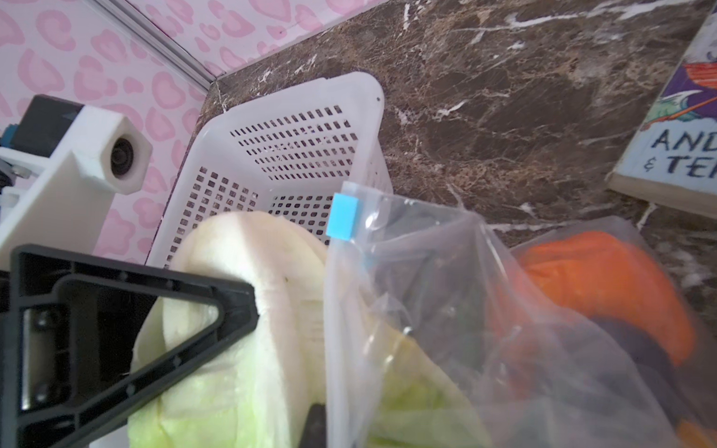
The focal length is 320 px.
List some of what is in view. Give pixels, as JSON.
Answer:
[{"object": "orange pumpkin", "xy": [608, 285]}]

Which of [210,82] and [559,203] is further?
[210,82]

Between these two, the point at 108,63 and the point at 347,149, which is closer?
the point at 347,149

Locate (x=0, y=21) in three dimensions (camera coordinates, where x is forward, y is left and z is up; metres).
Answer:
(0.459, 0.569, 0.302)

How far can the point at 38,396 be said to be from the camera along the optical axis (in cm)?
7.8

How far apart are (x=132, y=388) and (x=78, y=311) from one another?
0.032 metres

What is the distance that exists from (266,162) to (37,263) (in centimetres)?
30.0

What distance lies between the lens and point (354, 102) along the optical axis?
248 millimetres

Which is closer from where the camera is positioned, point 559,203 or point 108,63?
point 559,203

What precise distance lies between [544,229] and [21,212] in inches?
11.23

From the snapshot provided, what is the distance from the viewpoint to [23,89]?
1.584 feet

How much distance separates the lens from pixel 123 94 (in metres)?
0.599

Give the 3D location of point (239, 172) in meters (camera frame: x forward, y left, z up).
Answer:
(0.391, 0.152, 0.061)

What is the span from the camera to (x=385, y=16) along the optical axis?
0.419 meters

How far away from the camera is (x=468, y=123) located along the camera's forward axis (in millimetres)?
299

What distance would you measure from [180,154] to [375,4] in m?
0.515

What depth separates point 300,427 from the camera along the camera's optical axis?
0.085 meters

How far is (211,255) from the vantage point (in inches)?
4.68
